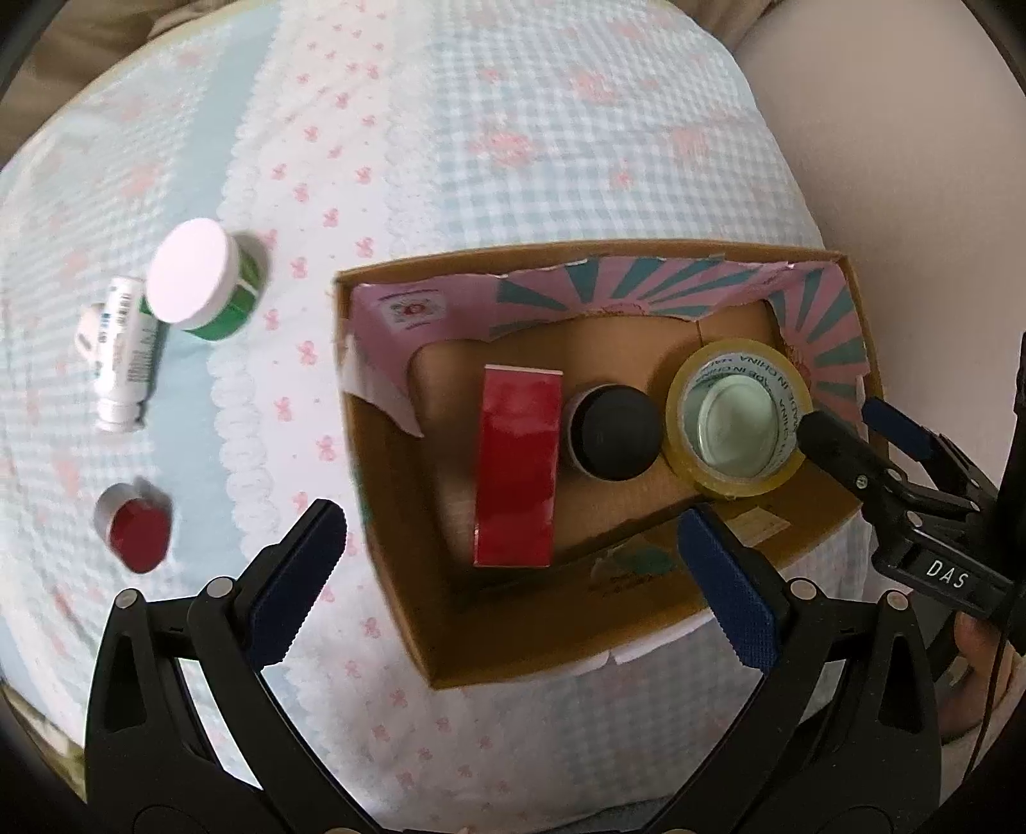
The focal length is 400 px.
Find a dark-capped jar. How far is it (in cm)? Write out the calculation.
Location: (619, 437)
Edge pixels: (609, 384), (617, 481)
Apparent size = √((617 - 609)² + (481 - 384)²) = 97 px
Real size ≈ 4.6 cm
Distance = focal length · real size / apparent size = 400 · 4.6 / 97 = 19.0 cm
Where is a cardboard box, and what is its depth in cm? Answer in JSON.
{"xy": [533, 648], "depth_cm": 13.3}
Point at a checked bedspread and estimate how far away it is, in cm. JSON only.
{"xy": [513, 129], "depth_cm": 24.8}
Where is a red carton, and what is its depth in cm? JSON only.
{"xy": [520, 469], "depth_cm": 18.4}
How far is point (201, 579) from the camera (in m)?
0.187
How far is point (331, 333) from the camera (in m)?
0.224
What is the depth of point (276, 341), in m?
0.216
